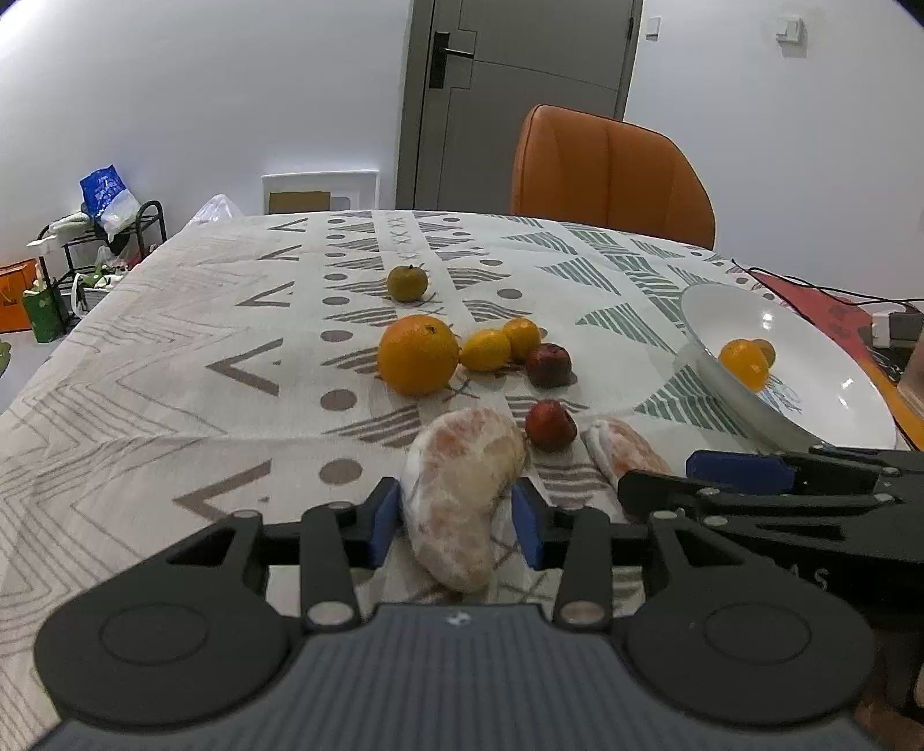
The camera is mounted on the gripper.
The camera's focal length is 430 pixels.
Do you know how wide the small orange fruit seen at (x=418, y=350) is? Approx. 3.9 cm.
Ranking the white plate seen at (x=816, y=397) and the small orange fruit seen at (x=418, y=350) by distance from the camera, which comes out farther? The white plate.
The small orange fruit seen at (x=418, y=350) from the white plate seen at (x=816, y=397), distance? Approx. 31.1 cm.
